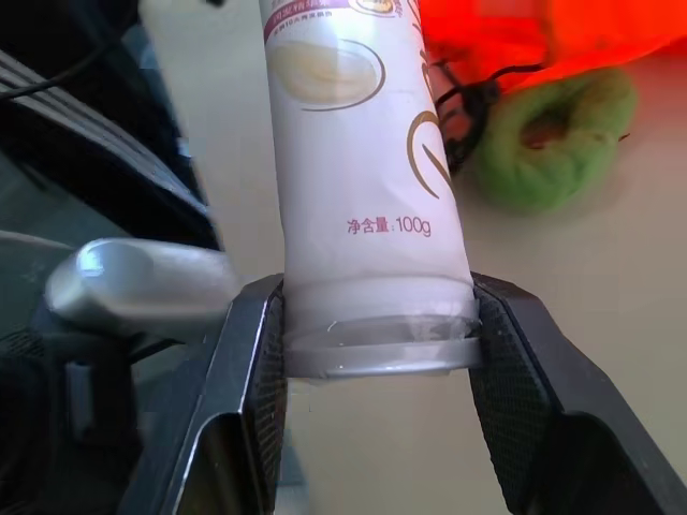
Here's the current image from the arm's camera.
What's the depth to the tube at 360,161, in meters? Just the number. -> 0.087
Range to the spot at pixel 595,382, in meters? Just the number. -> 0.059
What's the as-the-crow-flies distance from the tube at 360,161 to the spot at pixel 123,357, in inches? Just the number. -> 13.7
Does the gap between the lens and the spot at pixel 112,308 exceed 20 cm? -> yep
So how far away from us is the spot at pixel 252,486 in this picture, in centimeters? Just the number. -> 6.3
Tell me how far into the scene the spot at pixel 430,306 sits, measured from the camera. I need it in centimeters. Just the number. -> 7.6
